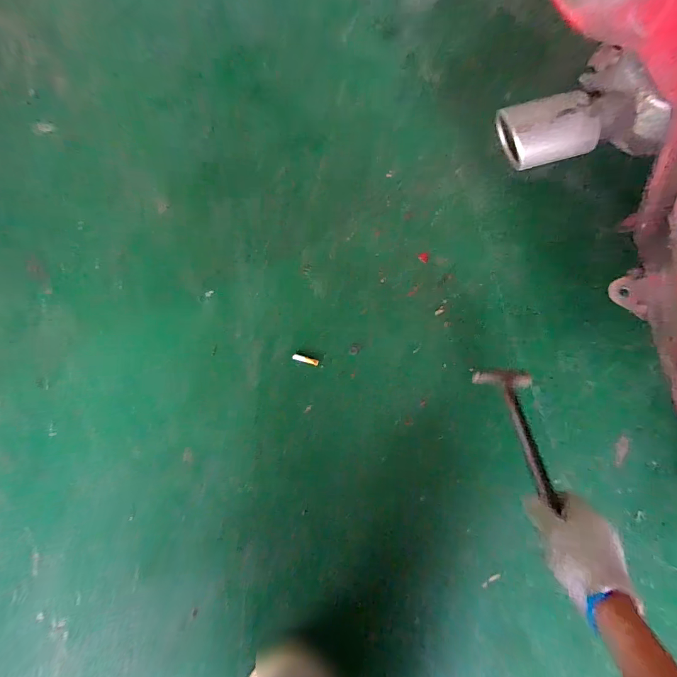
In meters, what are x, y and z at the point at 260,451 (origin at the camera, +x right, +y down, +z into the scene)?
(-0.137, 0.198, 0.627)

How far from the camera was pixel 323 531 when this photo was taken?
23.45 inches

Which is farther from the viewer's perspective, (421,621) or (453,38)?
(453,38)

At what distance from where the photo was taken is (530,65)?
82.4 centimetres

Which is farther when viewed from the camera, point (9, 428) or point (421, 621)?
point (9, 428)

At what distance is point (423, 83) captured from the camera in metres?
0.854

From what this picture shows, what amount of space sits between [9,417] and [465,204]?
0.975 m

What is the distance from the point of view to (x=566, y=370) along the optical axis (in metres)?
0.671

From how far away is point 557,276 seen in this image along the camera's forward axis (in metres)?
0.710

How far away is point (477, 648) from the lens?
0.553 meters

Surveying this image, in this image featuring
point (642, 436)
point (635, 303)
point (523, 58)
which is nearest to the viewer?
point (635, 303)

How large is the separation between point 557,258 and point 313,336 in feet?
1.686

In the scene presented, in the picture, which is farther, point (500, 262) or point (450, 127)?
point (450, 127)

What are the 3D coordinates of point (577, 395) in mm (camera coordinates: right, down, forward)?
(443, 105, 660)

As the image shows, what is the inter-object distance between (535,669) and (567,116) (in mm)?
789

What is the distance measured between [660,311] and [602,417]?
358 mm

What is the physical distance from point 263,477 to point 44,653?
417mm

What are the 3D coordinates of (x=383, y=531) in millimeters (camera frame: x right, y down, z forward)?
(76, 327, 603)

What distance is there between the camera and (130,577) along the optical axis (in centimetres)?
56.6

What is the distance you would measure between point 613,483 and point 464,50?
39.99 inches

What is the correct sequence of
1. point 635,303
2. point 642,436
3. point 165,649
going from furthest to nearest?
point 642,436 > point 165,649 > point 635,303

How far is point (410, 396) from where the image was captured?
0.651 metres

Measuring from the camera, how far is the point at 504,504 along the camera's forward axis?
59.9cm
